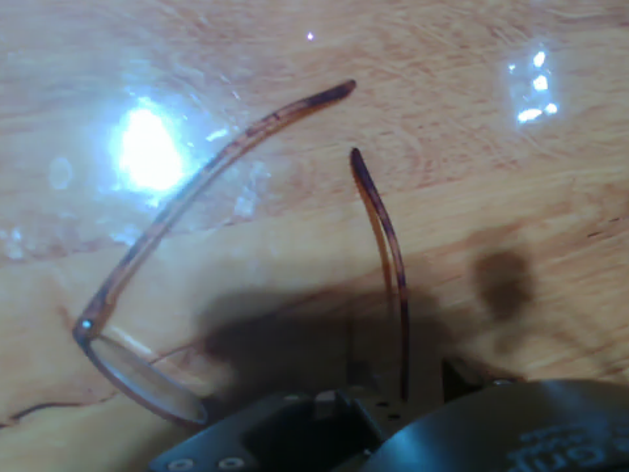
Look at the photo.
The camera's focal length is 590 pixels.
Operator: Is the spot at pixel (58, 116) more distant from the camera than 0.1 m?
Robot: Yes
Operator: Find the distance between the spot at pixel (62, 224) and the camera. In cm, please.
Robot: 22 cm
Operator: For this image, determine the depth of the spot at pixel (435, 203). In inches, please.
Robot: 10 in
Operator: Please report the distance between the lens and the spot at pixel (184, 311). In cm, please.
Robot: 23 cm
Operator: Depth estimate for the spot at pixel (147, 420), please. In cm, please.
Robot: 22 cm
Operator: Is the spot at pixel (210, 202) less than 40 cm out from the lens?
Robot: Yes
